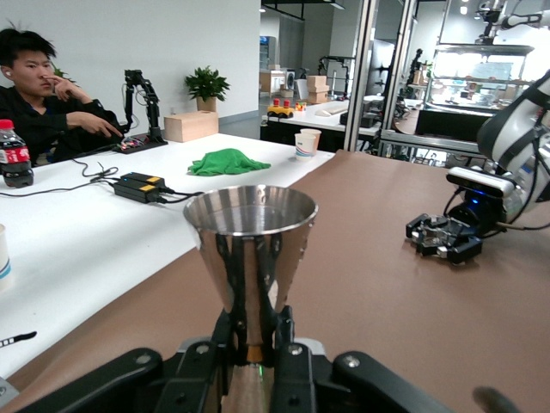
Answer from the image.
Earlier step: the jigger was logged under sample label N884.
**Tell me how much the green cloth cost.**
Can't tell from the photo.

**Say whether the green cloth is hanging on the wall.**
No, it's lying on the white tabletop.

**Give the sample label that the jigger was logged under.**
N884

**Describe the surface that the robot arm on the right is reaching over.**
It's a flat tabletop with a plain brown covering.

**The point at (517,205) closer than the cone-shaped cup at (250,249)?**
No.

